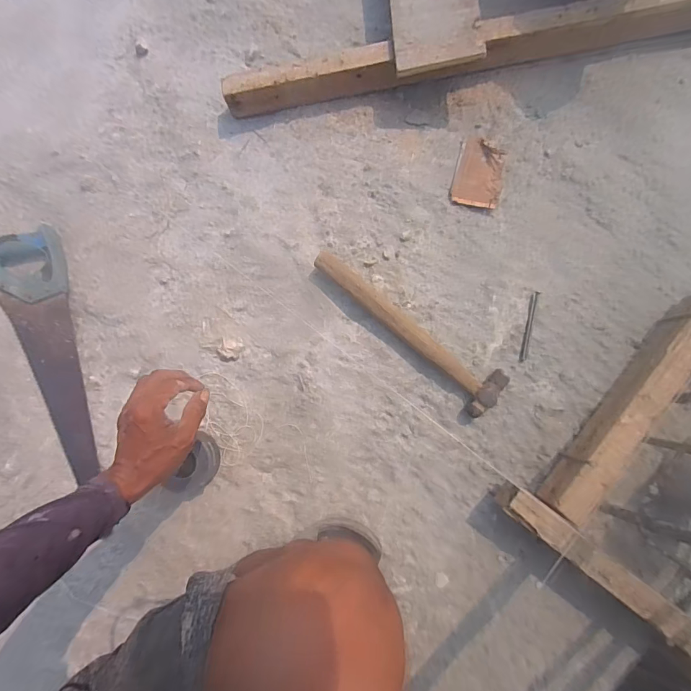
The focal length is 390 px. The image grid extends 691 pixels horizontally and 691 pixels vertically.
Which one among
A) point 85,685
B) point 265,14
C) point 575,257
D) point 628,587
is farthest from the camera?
point 265,14

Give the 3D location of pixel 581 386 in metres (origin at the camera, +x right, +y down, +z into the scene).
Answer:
(0.349, 0.061, 0.581)

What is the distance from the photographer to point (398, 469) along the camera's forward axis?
1.975 feet

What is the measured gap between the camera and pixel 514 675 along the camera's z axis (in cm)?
55.0

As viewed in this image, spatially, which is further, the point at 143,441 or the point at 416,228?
the point at 416,228

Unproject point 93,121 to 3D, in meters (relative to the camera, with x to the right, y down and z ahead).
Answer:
(-0.472, -0.421, 0.738)

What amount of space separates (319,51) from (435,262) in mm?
462

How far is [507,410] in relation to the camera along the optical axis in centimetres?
58.9

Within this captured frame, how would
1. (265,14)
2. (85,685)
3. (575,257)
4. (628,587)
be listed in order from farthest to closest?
(265,14), (575,257), (628,587), (85,685)

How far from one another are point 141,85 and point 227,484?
74.8 cm

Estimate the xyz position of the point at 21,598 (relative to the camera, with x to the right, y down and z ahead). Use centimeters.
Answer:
(-27.9, 21.8, 33.8)

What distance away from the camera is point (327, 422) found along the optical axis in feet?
2.025

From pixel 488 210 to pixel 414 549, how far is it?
1.792ft

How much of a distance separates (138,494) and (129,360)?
304mm

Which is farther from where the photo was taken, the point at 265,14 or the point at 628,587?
the point at 265,14

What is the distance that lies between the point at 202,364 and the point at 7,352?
1.184 ft

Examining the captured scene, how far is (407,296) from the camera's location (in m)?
0.622

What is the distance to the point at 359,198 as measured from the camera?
66.3 centimetres

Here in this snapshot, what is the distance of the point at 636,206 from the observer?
621 mm

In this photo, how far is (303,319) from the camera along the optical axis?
634 millimetres

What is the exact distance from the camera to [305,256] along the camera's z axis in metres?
0.654

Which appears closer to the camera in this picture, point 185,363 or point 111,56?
point 185,363

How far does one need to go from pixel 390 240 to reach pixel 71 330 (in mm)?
563
